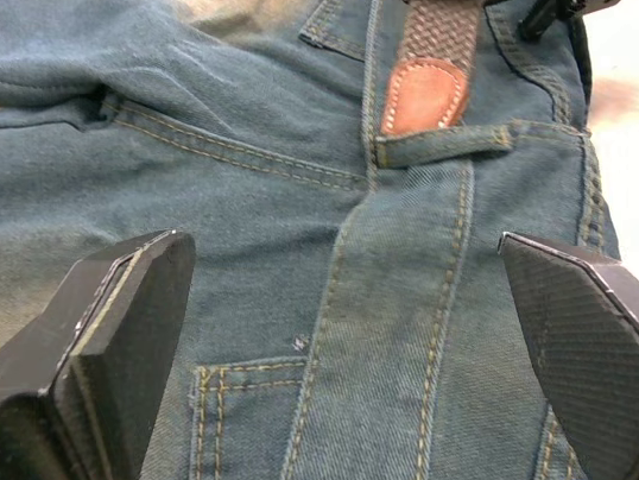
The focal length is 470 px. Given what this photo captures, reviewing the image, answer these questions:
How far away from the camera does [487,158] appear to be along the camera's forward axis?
201 mm

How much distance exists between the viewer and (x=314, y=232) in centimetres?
18.9

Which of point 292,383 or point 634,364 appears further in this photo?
point 292,383

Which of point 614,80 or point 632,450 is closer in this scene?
point 632,450

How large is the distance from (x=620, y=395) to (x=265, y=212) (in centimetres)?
14.6

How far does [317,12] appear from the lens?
24.8 cm

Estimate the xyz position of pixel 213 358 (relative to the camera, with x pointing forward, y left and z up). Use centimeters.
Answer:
(16.5, 3.7, -4.1)

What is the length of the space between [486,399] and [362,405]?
1.68 inches

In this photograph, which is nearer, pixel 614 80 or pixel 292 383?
pixel 292 383

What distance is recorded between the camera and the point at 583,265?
0.074m

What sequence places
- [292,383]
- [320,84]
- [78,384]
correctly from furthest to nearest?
[320,84] > [292,383] > [78,384]

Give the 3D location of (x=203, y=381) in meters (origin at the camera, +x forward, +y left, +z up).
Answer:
(0.160, 0.040, -0.048)

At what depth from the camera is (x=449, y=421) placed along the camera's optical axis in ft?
0.510

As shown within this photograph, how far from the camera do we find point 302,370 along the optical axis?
0.541 ft

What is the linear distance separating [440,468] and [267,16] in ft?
0.739

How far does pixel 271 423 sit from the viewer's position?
156mm

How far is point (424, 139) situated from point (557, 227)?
65 millimetres

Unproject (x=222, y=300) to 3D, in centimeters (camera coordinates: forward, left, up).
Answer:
(17.5, 3.6, -2.2)

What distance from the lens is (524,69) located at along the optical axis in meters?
0.233

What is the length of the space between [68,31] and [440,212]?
19.4cm

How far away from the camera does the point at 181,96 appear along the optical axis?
20.2 centimetres

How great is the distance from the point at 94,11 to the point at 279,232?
150 millimetres

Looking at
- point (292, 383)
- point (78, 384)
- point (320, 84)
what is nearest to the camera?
point (78, 384)
